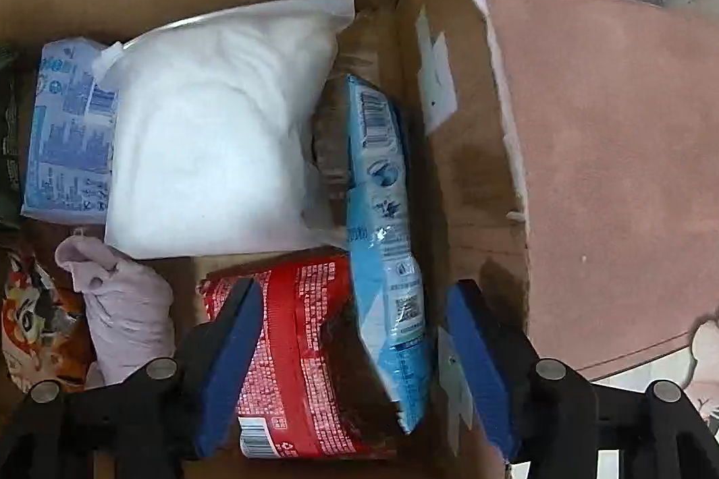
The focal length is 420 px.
[request] Between the pink cloth at x=121, y=310 and the light blue pack at x=388, y=236, what's the distance (inches)? Answer in a sentence.
[reply] The distance is about 4.8 in.
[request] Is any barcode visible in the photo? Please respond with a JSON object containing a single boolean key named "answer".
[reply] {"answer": true}
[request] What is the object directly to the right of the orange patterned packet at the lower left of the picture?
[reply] A rolled pale pink cloth
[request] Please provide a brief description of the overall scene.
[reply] The photo looks down into an open cardboard box holding assorted packaged goods and a rolled piece of cloth. Two dark gripper fingers with blue inner surfaces reach in from the bottom edge. A brownish-pink surface lies outside the box on the right.
